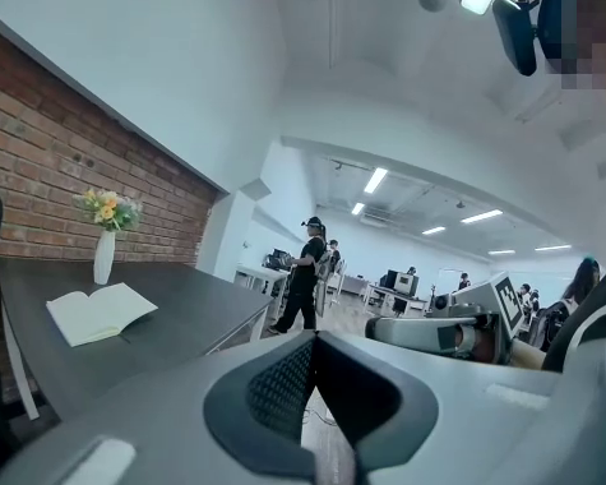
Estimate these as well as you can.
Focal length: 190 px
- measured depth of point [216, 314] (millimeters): 749
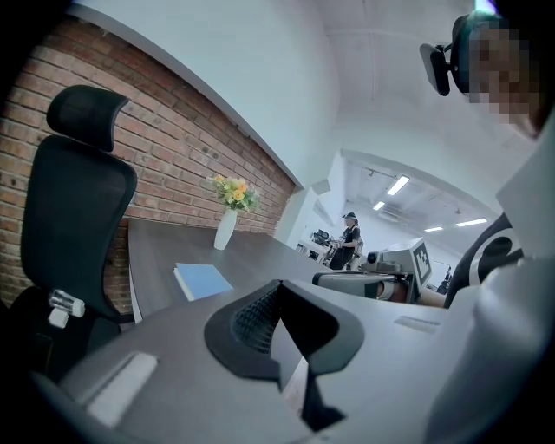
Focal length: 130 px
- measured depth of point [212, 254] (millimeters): 534
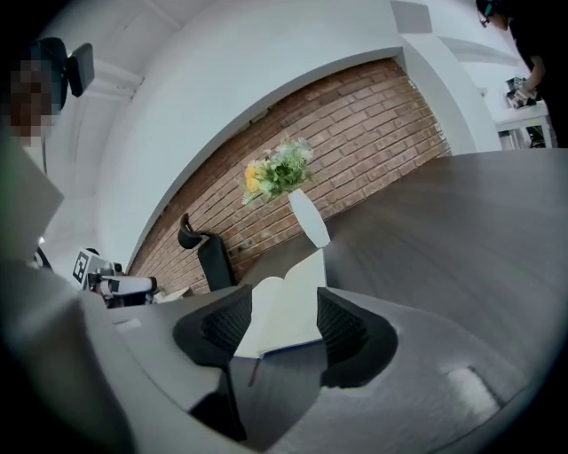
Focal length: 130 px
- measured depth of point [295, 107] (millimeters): 558
